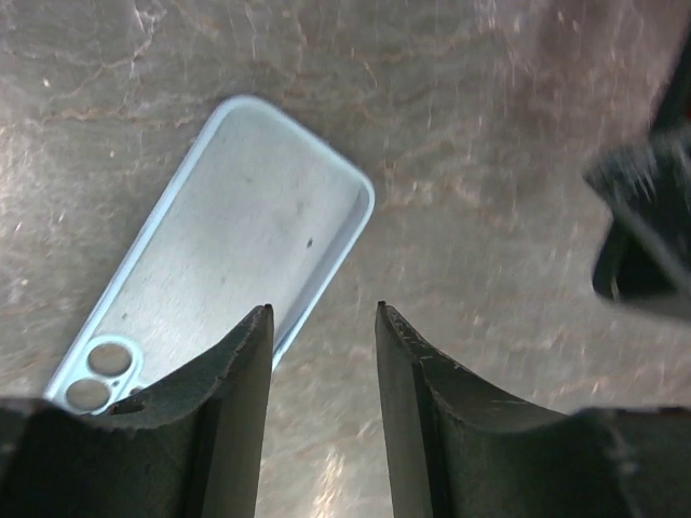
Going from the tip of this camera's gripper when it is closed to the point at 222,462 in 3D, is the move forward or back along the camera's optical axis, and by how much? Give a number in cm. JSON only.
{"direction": "back", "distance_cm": 7.2}

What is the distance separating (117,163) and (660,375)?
1.236ft

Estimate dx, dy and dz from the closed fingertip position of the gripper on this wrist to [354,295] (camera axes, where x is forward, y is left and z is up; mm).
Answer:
(72, -11, 2)

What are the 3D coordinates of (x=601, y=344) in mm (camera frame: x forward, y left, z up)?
(306, -166, -56)

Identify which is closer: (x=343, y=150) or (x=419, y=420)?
(x=419, y=420)

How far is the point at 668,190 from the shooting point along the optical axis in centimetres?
11.8

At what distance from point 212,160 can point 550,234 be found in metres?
0.184

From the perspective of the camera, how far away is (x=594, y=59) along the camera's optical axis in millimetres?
237

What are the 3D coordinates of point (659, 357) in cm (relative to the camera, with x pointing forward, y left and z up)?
(33.5, -22.2, -7.0)

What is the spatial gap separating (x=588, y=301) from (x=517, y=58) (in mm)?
154

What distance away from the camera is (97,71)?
0.511 ft

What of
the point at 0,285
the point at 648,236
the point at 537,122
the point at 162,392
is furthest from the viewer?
the point at 537,122

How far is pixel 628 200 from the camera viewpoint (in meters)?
0.126

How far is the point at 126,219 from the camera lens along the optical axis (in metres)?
0.173

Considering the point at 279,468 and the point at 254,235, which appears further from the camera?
the point at 279,468

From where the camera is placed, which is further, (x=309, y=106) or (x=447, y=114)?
(x=447, y=114)

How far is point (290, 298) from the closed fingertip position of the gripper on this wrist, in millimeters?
62

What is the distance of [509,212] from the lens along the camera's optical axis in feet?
0.798

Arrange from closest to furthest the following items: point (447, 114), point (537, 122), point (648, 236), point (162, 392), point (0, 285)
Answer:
1. point (162, 392)
2. point (648, 236)
3. point (0, 285)
4. point (447, 114)
5. point (537, 122)

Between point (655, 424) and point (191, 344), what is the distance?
18.7 centimetres

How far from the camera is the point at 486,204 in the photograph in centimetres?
23.6

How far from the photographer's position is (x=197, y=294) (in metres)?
0.191

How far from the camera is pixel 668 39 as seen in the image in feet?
0.826

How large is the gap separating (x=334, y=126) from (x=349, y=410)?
14.2cm

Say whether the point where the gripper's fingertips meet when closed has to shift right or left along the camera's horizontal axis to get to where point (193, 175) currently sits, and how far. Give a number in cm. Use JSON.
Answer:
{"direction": "left", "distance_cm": 5.1}

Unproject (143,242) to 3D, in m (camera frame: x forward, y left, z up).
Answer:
(0.177, 0.078, 0.006)

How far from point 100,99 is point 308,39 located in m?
0.079
